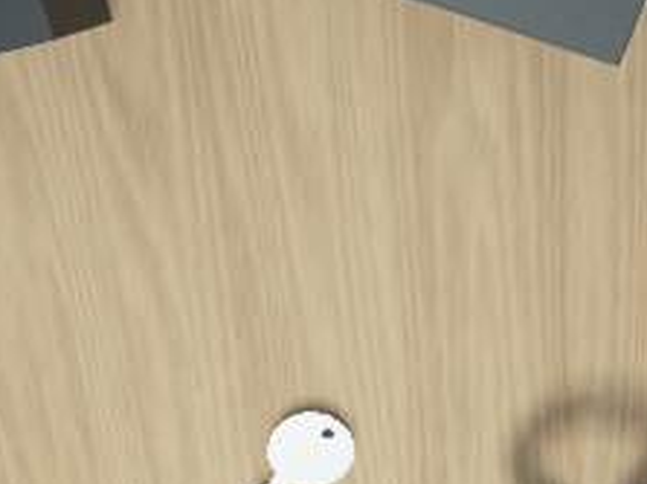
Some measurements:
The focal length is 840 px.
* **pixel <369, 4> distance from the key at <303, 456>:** 133 mm
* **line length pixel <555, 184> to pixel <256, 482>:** 128 mm
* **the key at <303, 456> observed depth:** 254 mm
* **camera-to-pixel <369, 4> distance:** 213 mm
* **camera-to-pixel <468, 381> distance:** 249 mm
